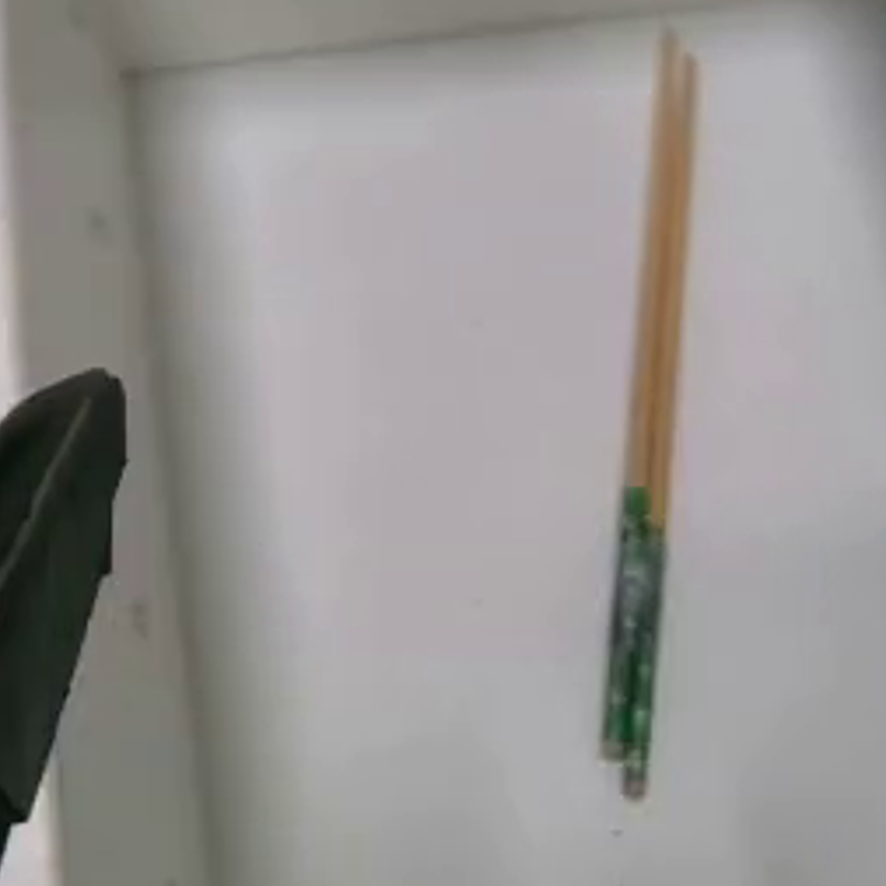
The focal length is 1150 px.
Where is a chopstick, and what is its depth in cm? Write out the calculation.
Location: (642, 520)
Edge pixels: (623, 785), (679, 45)
Span in pixels = √((679 - 623)² + (785 - 45)²) = 742 px
Physical span ≈ 25.2 cm
Depth = focal length · physical span / span in pixels = 1150 · 25.2 / 742 = 39.1 cm
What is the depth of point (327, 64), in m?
0.39
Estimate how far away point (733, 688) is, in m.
0.34
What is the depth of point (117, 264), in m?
0.32
